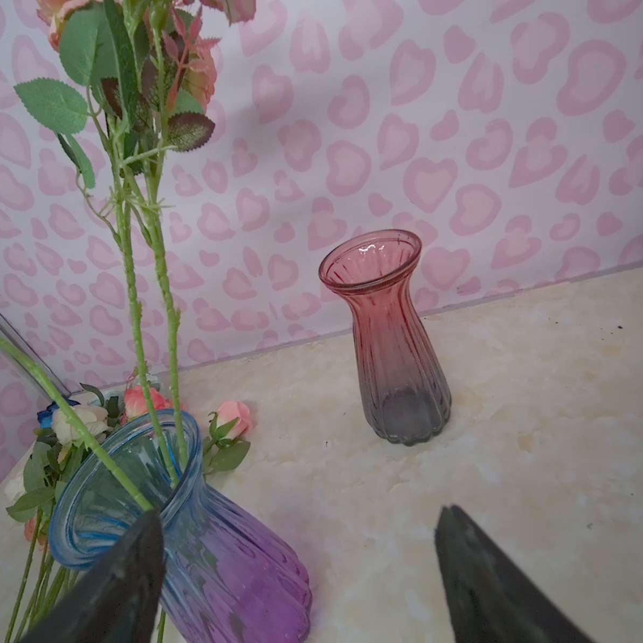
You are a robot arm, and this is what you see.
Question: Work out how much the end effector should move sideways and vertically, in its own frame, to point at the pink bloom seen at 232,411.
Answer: 9.0 centimeters to the left, 25.0 centimeters down

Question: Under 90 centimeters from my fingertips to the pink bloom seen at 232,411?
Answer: Yes

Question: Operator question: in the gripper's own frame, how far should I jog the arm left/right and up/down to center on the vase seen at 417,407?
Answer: 13.3 centimeters to the right, 16.5 centimeters down

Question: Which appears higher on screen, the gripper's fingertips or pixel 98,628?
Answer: The gripper's fingertips

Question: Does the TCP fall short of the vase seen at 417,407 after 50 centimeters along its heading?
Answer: No

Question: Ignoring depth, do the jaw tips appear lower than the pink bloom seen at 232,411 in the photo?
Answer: Yes

